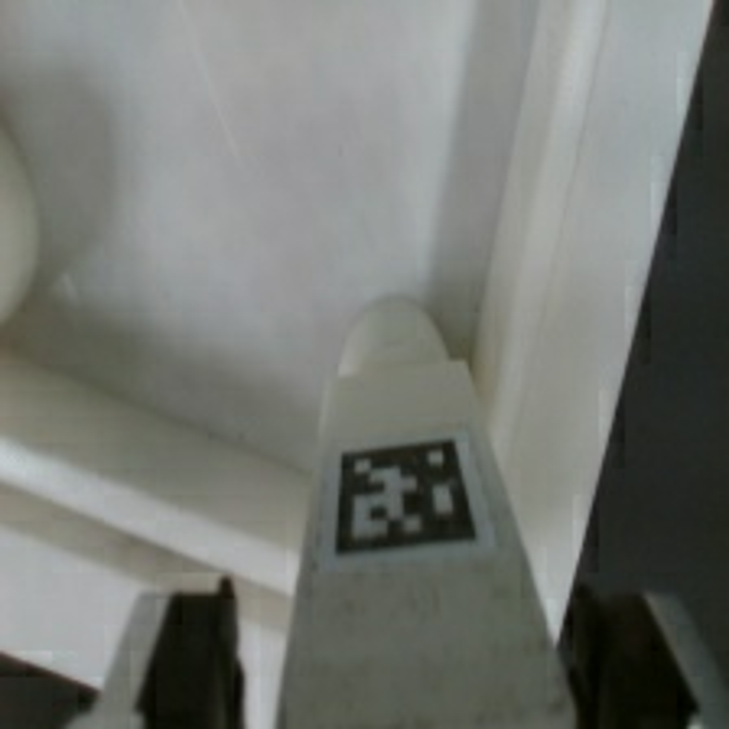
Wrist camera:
Report the depth value at the leg at (408, 489).

Somewhere near 8.2cm.

Report the depth value at the spot at (515, 340).

Somewhere near 11.5cm.

Report the depth value at the spot at (440, 206).

Somewhere near 13.5cm.

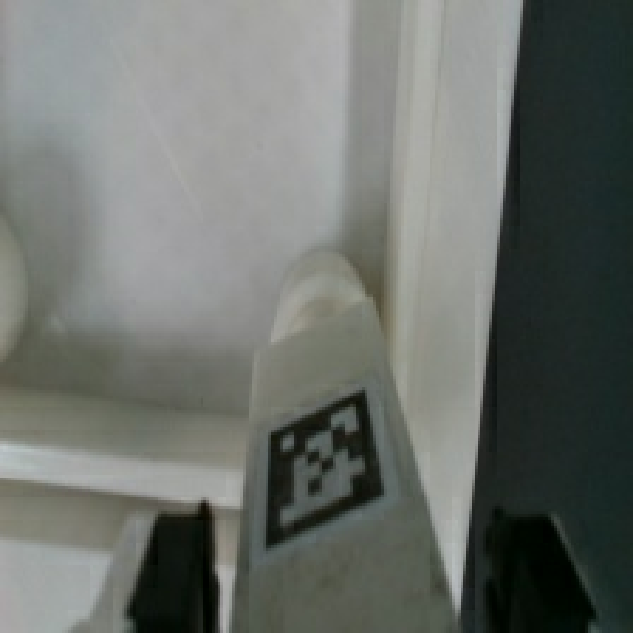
Report the depth value at the leg at (334, 425).

Somewhere near 8.7cm.

Report the depth value at the spot at (425, 173).

Somewhere near 12.1cm.

Report the depth value at the spot at (24, 532).

Somewhere near 12.8cm.

